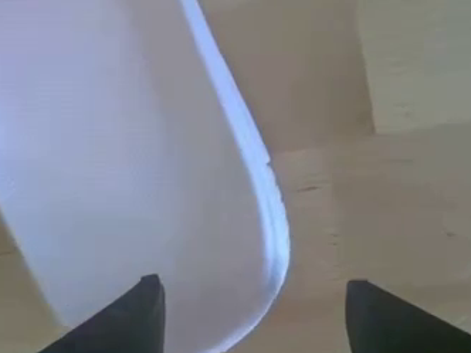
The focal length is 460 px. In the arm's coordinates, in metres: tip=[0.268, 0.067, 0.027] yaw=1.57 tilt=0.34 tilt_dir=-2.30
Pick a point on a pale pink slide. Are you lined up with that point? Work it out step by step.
Pale pink slide: at (60, 53)
Spot straight below the gripper: (286, 256)
Offset right in the picture ≈ -0.077 m
Offset up in the picture ≈ 0.067 m
Picture right, in the arm's axes = (cos(yaw), sin(yaw)) = (cos(1.57), sin(1.57)) = (0.001, 1.000)
Picture up, in the arm's axes = (-sin(yaw), cos(yaw)) = (-1.000, 0.001)
Move = offset right · picture right + offset up · picture up = -0.077 · (0.001, 1.000) + 0.067 · (-1.000, 0.001) = (-0.067, -0.077) m
New position = tip + move = (0.268, 0.067) + (-0.067, -0.077) = (0.201, -0.010) m
Length of the move = √((-0.067)² + (-0.077)²) = 0.102 m
Lined up (within 0.02 m)? 0.102 ≥ 0.02, so no
